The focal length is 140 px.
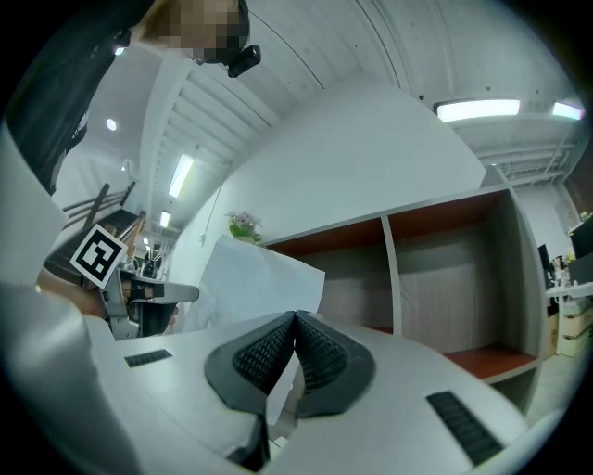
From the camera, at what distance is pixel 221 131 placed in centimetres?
137.2

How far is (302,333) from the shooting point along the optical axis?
9.4 cm

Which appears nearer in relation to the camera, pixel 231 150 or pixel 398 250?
pixel 398 250

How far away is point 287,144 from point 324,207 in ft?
2.300

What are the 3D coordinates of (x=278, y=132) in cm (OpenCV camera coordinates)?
(-18.5, -99.4, 109.9)

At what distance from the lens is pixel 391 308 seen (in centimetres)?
26.5

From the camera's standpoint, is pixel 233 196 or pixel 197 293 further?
pixel 233 196

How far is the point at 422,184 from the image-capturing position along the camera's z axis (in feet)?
0.975

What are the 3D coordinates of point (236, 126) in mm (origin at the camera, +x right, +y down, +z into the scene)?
(-745, -1370, 1340)

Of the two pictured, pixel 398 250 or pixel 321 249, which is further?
pixel 321 249

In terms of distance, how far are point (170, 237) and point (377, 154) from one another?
473.9 cm

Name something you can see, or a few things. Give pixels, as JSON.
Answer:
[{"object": "white sheet", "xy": [255, 277]}]

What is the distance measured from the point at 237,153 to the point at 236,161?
23.5 centimetres

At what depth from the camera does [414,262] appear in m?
0.264

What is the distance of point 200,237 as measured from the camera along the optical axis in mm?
1436

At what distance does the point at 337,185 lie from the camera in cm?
48.0

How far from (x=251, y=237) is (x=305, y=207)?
260 millimetres

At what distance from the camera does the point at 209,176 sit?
2.026 metres
